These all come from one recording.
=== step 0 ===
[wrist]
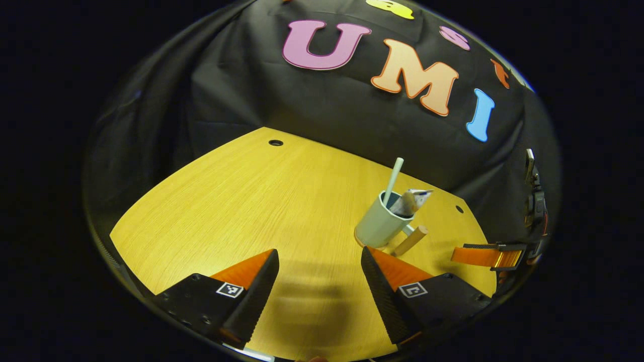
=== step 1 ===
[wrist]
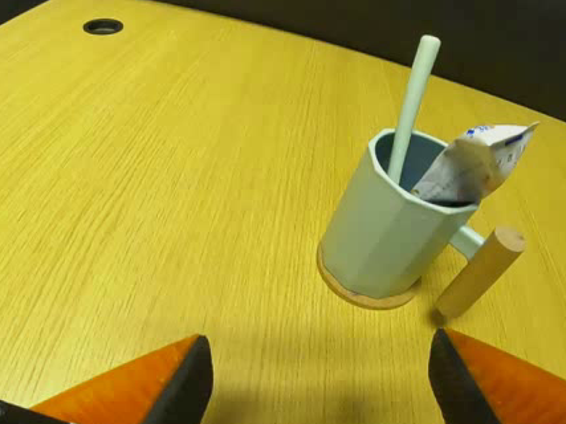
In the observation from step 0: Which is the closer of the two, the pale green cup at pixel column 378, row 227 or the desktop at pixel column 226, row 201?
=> the pale green cup
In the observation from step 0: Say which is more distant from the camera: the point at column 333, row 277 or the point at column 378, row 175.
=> the point at column 378, row 175
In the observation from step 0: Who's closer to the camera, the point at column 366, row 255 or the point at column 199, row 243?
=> the point at column 366, row 255
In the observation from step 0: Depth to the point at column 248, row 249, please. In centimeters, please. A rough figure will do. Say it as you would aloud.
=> twenty-three centimetres
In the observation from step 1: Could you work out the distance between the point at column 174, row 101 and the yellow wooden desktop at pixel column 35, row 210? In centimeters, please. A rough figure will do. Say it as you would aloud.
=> twenty centimetres
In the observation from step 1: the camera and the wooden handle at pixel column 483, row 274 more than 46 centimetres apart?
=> nope
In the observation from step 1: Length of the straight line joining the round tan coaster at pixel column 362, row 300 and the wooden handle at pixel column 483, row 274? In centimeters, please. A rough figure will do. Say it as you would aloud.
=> nine centimetres
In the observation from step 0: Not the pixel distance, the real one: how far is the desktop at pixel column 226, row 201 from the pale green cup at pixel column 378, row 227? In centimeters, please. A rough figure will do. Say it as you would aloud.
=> thirty-one centimetres
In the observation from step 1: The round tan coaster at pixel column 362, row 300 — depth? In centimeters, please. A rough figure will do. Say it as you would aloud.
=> twenty-nine centimetres
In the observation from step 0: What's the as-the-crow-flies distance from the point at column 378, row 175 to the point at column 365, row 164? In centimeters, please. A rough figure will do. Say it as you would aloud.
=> eight centimetres
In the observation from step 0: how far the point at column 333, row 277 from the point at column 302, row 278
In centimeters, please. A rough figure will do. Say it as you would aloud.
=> five centimetres
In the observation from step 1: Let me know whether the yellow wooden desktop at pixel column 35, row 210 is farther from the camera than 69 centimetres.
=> nope
